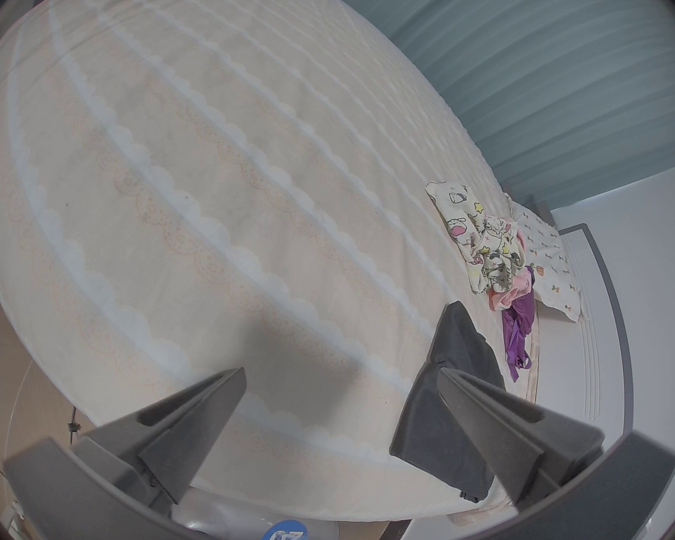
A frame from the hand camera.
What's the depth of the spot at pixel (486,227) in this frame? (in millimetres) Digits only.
354
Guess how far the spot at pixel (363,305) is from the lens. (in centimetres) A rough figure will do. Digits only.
19
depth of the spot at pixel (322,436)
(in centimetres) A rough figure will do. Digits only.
14
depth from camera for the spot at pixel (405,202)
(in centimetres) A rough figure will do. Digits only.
28
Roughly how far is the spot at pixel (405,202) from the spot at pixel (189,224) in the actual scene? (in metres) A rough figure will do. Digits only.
0.26
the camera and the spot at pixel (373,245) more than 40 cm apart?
no
